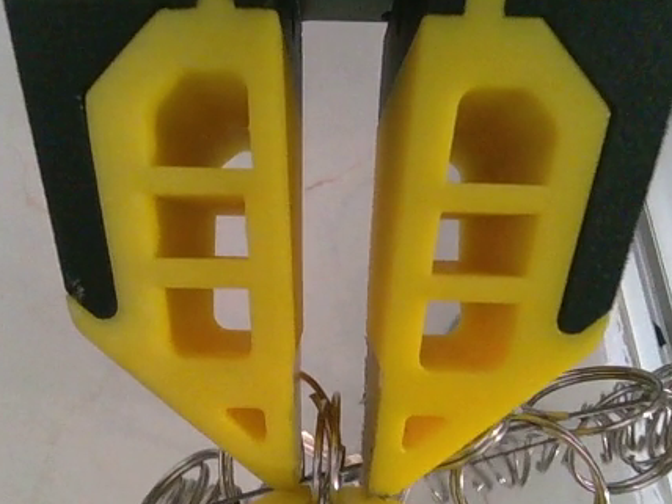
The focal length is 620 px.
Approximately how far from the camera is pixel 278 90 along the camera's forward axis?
64 millimetres

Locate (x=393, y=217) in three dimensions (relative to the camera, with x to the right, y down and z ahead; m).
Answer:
(0.006, -0.004, 0.070)

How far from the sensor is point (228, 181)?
2.63 inches

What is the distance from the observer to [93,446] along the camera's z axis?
0.870 ft

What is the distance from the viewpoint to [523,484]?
23.9 centimetres

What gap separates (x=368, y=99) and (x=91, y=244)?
0.241 meters

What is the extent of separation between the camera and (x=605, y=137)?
0.213ft

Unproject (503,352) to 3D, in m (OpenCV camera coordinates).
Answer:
(0.020, 0.012, 0.074)

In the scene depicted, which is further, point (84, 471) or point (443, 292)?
point (84, 471)

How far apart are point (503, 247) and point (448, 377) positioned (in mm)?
17

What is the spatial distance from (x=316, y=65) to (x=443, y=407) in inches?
10.06

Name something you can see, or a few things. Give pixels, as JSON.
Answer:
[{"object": "keyring", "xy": [328, 435]}]

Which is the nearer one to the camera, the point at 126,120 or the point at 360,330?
the point at 126,120

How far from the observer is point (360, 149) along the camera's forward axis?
0.949 ft

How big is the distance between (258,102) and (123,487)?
24.2cm

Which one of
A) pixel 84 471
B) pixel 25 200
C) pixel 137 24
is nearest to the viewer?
pixel 137 24

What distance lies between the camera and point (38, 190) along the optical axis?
0.306 meters

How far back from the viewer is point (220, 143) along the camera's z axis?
0.085 m
